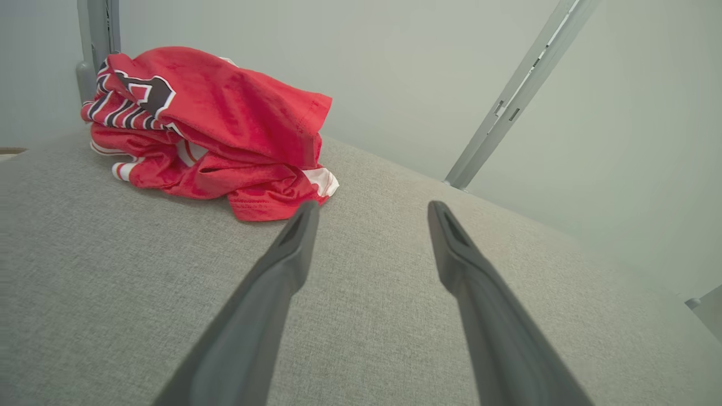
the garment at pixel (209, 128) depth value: 22.4 cm.
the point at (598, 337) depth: 31.4 cm.
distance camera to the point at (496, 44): 61.6 cm.
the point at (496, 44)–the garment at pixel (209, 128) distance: 65.1 cm.
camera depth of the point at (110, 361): 15.5 cm.
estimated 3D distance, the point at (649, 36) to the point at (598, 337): 67.9 cm.
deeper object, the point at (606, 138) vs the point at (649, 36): The point at (606, 138).
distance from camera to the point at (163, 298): 18.9 cm.
